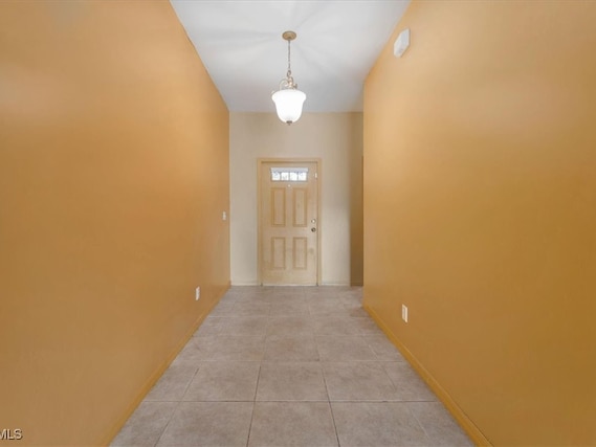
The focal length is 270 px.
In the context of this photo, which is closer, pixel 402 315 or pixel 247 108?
pixel 402 315

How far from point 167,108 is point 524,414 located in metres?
2.61

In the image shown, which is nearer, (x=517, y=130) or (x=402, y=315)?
(x=517, y=130)

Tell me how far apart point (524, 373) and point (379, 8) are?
8.25ft

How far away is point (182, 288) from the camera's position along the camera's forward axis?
7.48ft

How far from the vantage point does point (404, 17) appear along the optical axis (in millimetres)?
2201

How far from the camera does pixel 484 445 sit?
4.38ft

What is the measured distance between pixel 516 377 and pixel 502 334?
164mm

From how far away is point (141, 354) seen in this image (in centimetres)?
160

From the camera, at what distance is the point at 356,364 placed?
6.83 ft

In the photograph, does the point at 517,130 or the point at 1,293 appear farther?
the point at 517,130

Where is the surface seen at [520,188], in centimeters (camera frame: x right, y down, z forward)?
(89, -14, 114)

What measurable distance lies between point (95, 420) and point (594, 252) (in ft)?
6.64

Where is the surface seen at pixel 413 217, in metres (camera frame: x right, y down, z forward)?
(0.85, -0.05, 2.08)

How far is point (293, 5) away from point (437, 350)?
2643 millimetres

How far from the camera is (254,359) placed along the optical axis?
2111 mm

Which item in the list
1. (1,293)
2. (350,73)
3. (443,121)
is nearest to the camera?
(1,293)

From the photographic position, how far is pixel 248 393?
1.71m

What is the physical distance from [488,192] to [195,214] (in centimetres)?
231

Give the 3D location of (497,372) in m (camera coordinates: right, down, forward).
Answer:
(0.89, 0.67, 1.27)

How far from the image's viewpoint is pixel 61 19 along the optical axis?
3.23 feet

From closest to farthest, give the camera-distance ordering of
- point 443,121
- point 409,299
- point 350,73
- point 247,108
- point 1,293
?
point 1,293
point 443,121
point 409,299
point 350,73
point 247,108

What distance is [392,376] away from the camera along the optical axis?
6.37 ft
